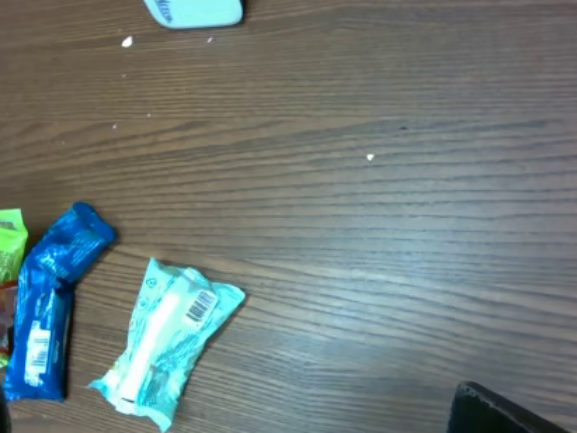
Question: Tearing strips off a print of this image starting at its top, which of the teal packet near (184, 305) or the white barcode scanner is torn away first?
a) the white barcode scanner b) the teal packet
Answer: a

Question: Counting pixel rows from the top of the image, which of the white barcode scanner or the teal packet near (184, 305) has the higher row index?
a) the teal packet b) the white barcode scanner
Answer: a

